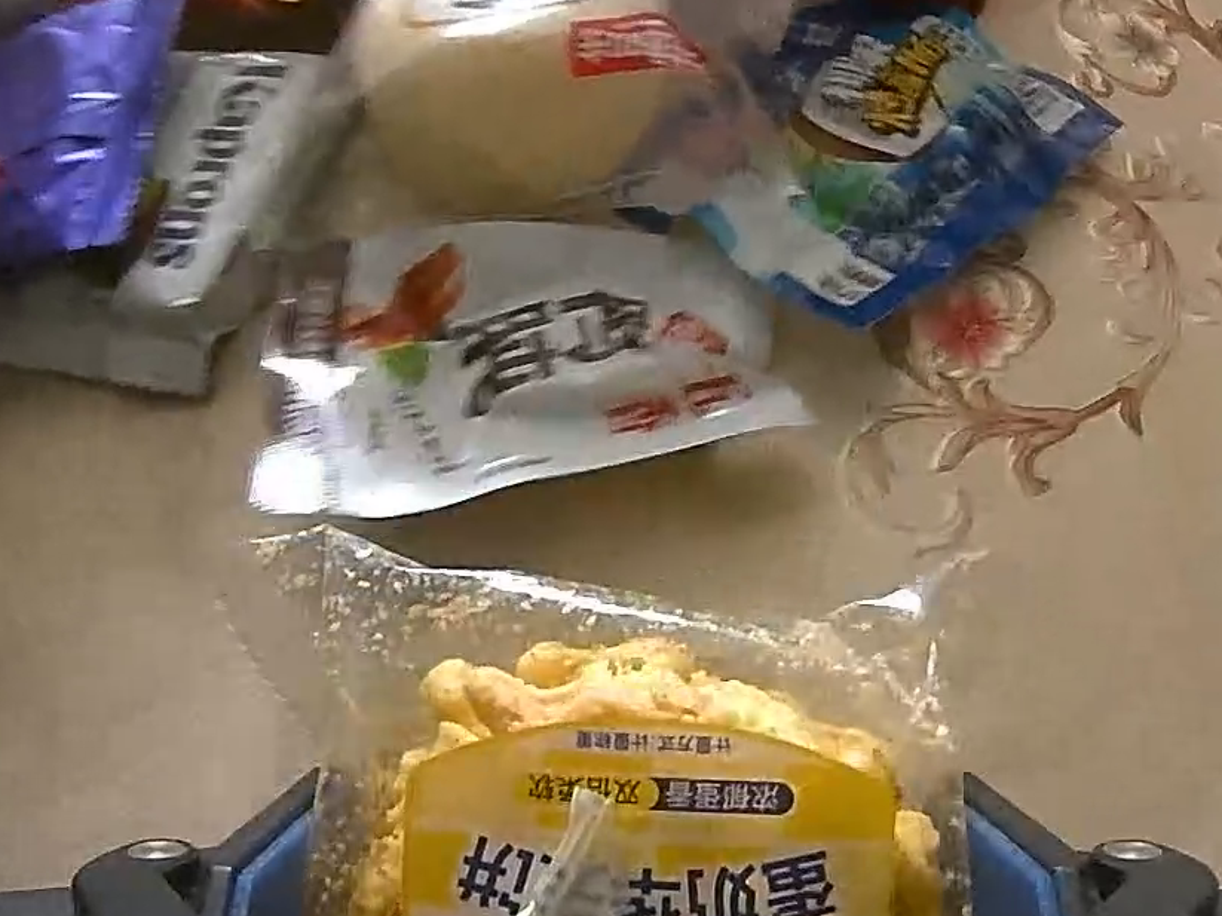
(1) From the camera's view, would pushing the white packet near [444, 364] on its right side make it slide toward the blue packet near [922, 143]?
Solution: no
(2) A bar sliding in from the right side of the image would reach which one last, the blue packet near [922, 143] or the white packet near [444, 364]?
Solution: the white packet
